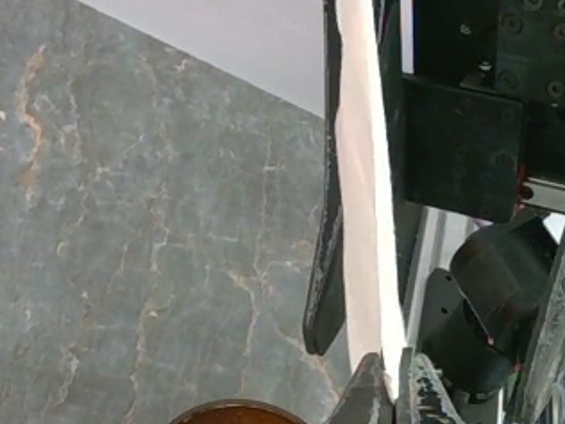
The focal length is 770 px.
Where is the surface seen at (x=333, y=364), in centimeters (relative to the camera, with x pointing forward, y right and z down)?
(55.5, 3.8, 11.0)

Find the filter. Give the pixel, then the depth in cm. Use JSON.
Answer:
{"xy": [360, 201], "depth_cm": 15.3}

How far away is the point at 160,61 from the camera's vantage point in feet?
2.431

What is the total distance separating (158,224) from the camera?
59.8 centimetres

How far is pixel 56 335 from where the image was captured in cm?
50.2

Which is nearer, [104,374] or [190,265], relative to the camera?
[104,374]

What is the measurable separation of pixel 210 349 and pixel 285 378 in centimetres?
5.5

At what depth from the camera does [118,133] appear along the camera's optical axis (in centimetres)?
65.6

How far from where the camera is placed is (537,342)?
7.56 inches

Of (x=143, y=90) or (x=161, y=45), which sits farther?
(x=161, y=45)

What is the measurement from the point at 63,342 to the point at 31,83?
251 millimetres

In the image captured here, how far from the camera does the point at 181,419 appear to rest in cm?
39.3

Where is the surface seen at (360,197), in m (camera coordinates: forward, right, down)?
(0.153, 0.016, -0.003)

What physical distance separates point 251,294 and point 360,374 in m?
0.455

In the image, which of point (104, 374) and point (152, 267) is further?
point (152, 267)

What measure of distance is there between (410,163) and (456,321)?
1.007ft

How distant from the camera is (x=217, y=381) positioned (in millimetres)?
516

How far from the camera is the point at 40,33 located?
0.710 meters
